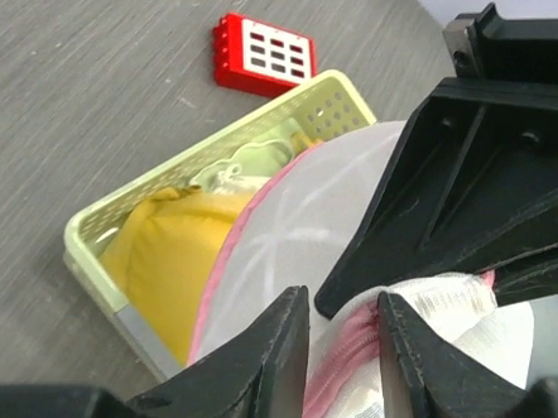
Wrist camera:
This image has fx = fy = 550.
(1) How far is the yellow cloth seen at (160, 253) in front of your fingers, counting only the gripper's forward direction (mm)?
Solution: 171 mm
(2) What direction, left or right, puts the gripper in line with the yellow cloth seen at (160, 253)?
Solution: Left
